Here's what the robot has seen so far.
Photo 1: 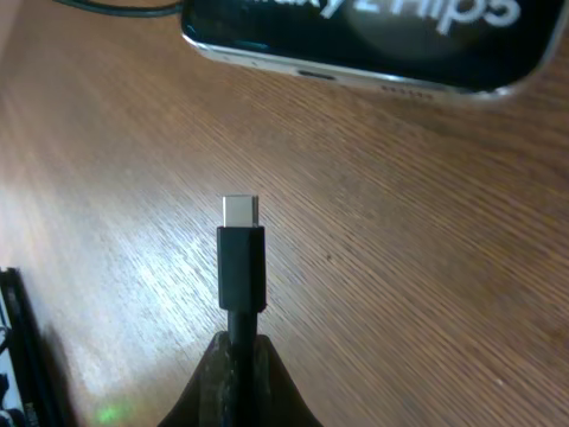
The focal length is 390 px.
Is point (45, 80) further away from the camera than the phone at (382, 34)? yes
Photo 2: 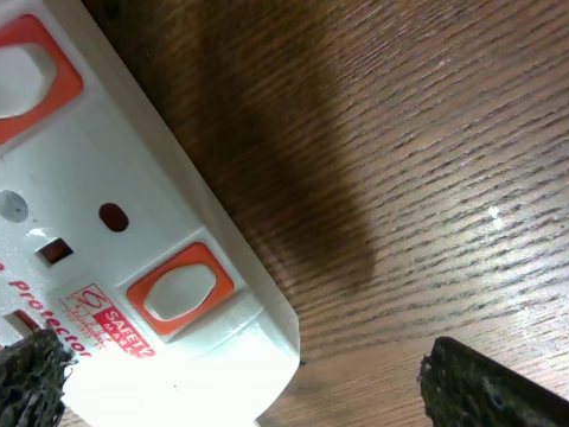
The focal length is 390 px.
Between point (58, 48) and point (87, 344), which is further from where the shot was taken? point (87, 344)
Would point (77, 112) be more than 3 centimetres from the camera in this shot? yes
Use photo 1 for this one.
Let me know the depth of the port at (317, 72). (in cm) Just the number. 7.6
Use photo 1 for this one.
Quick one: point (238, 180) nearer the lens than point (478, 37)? no
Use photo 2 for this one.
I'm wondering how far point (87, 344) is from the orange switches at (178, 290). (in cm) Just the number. 2.9
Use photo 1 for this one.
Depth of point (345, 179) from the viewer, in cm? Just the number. 18.7
